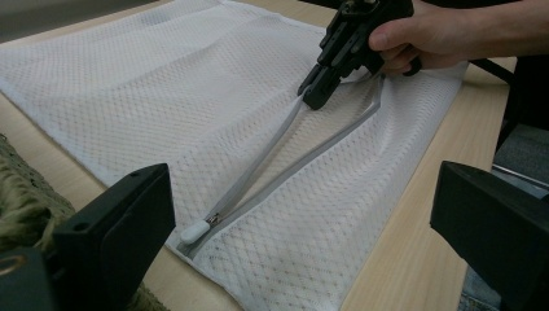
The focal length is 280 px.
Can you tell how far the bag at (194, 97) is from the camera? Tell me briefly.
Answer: Close to 31.2 centimeters.
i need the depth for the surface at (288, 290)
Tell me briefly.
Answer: Approximately 16.6 centimeters.
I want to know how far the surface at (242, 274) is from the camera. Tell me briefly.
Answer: 16.9 centimeters from the camera.
